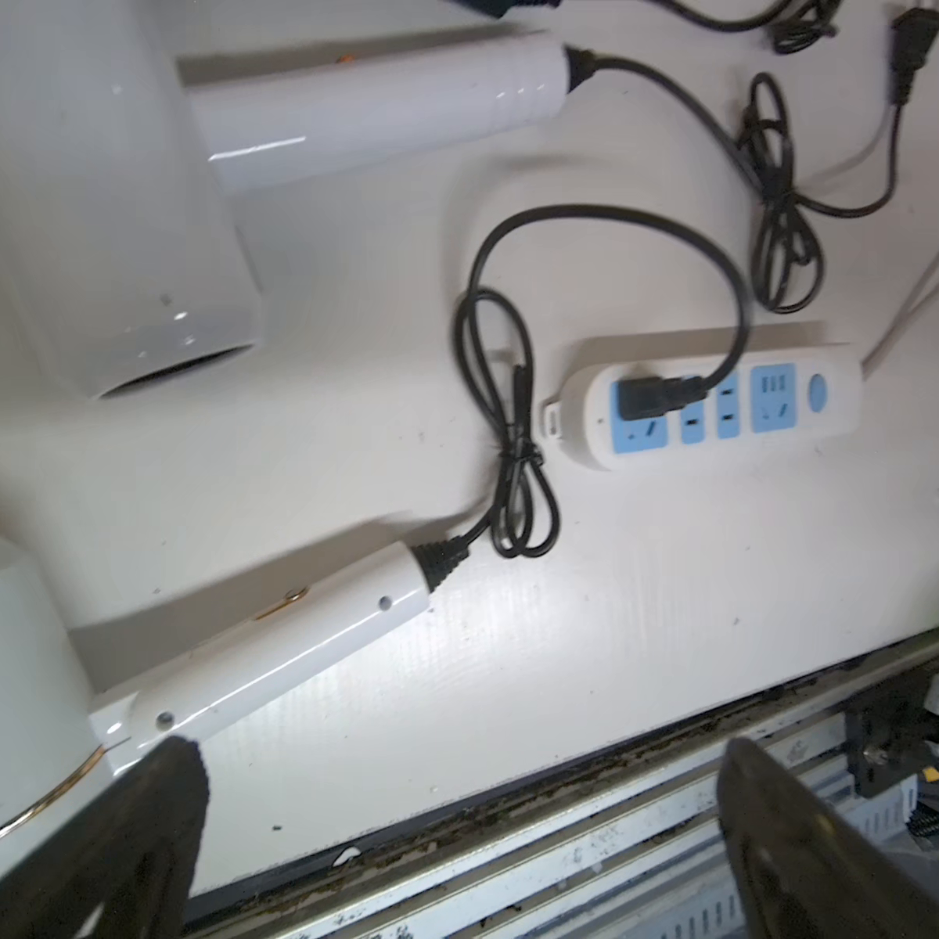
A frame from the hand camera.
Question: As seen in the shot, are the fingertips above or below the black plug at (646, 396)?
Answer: below

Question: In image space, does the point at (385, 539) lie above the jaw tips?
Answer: yes

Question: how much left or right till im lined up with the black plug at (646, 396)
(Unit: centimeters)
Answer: 9.2 right

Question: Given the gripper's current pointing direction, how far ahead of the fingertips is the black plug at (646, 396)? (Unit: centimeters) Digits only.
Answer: 17.9

